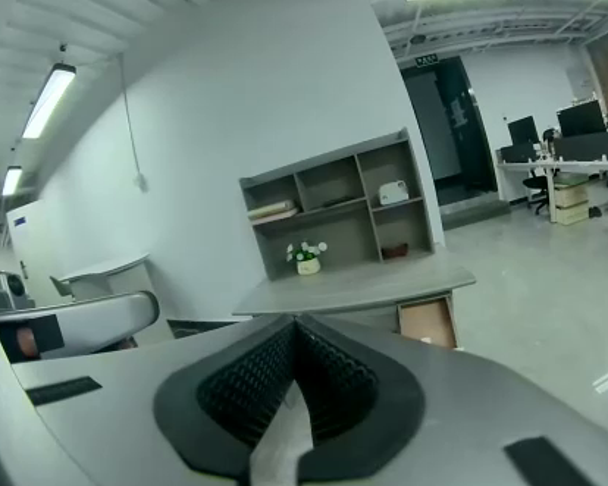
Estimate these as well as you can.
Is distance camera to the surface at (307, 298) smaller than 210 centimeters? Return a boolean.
true

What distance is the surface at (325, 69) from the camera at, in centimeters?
94 centimeters

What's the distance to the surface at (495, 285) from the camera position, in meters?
1.46 meters

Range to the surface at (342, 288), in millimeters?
947 millimeters

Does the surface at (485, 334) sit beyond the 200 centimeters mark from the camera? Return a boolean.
false

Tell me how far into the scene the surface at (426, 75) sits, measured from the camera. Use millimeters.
2984 millimeters

